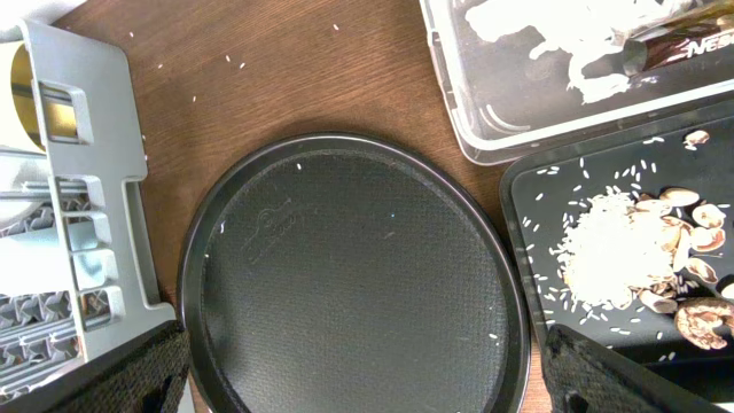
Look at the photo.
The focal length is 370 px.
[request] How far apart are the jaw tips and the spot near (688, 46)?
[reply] 0.293 m
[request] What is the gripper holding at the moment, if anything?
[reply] Nothing that can be seen.
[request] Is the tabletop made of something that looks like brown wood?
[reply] Yes, it looks like brown wood.
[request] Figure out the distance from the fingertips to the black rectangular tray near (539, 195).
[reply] 0.256 m
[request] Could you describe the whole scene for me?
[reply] A round black tray with a raised rim sits on a brown wooden surface, with small white grains scattered around. To the right are a black tray holding a pile of white grains and shells, and a clear plastic container with white pieces and a dark packet in it. A light grey rack-like holder with several items inside stands on the left.
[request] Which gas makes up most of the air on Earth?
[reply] Nitrogen.
